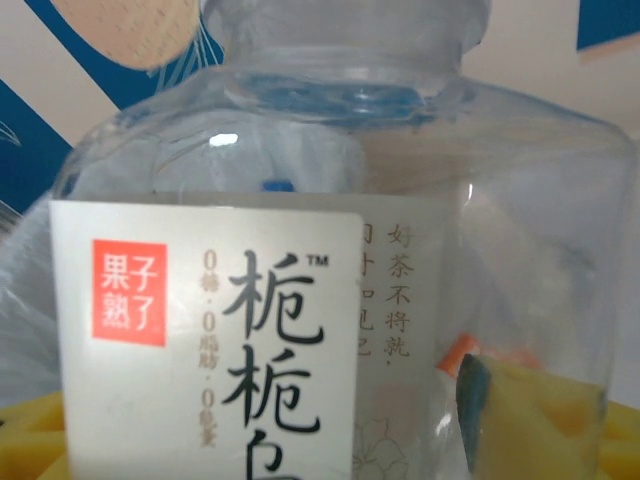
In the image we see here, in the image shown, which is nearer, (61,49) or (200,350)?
(200,350)

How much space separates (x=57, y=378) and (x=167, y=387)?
0.269 meters

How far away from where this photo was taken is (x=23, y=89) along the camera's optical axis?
1.706 feet

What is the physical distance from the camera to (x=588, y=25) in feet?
1.272

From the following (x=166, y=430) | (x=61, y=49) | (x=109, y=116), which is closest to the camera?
(x=166, y=430)

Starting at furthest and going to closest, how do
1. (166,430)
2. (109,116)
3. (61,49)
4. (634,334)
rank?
(109,116) > (61,49) > (634,334) > (166,430)

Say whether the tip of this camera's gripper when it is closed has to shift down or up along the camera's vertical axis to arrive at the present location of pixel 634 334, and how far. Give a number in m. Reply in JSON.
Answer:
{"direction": "down", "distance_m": 0.048}

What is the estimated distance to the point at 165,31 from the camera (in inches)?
17.29

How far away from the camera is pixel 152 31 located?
44.1cm

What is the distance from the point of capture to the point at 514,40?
1.331 ft

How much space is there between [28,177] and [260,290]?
0.781m

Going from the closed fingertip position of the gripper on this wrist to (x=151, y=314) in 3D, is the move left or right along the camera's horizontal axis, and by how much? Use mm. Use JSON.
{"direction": "left", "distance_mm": 23}

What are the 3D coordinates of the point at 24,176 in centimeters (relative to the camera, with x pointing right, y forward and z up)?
(-49.4, 65.5, 10.7)

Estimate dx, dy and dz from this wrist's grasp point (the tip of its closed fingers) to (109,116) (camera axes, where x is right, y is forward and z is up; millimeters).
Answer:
(-289, 444, 204)

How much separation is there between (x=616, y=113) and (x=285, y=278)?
0.556m

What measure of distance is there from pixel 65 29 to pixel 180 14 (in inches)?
5.72

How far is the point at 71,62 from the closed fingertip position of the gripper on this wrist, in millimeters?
556

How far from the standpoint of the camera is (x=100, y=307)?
0.051 m

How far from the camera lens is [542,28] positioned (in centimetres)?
39.4

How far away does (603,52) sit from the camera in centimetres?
40.5

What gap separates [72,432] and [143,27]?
49.6 centimetres

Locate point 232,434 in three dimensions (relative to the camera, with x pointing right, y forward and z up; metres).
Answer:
(-0.011, 0.051, -0.026)

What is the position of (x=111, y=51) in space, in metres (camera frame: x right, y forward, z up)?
(-0.246, 0.464, 0.225)

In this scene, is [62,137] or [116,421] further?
[62,137]

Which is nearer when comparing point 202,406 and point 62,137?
point 202,406

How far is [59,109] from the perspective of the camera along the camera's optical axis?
1.770 ft
